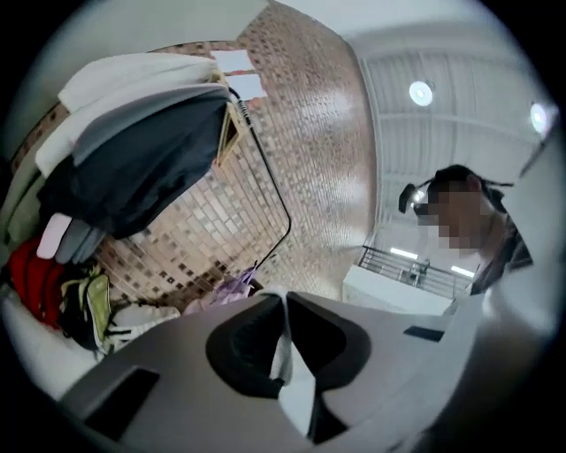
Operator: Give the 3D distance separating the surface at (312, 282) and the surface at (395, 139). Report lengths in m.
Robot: 4.530 m
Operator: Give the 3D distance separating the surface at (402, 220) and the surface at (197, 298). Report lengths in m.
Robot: 6.276 m
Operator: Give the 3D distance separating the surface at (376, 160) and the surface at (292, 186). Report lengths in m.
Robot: 3.756 m
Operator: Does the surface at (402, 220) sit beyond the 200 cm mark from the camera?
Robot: yes
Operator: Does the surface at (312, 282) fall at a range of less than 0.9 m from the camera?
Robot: no
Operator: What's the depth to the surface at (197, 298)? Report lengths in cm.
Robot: 81.6 cm
